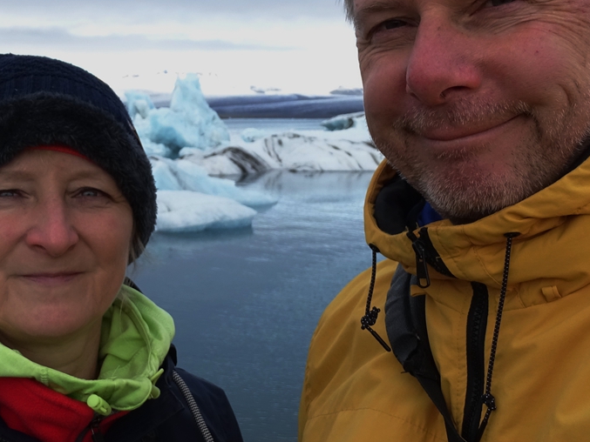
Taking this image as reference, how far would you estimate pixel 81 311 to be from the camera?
4.57 ft

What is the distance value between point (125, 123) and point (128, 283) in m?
0.41

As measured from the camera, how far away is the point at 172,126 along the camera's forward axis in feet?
78.3

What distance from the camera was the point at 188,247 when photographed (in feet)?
41.7

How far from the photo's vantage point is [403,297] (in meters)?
1.41

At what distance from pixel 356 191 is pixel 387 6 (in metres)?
18.9

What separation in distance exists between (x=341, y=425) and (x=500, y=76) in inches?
24.5

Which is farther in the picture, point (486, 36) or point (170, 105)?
point (170, 105)

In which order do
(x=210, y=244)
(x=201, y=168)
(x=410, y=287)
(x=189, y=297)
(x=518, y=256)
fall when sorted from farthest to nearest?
1. (x=201, y=168)
2. (x=210, y=244)
3. (x=189, y=297)
4. (x=410, y=287)
5. (x=518, y=256)

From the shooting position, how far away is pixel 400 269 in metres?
1.49

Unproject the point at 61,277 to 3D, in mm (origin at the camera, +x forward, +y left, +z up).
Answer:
(1369, 410, -101)

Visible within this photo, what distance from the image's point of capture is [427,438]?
1.30 meters

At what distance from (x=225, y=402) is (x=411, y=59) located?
939 millimetres

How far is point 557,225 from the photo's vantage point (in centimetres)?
118

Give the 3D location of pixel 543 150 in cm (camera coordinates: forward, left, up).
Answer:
(124, -35, 11)

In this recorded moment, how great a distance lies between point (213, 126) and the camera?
2532cm

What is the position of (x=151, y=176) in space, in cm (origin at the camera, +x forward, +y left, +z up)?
(157, 29, 9)

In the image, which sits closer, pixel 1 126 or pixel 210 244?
pixel 1 126

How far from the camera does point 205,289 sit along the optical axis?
1009 cm

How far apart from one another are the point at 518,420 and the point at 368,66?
0.59m

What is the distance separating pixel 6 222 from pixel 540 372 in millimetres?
869

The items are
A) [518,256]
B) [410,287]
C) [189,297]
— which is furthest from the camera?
[189,297]

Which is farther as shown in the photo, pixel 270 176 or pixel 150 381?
pixel 270 176
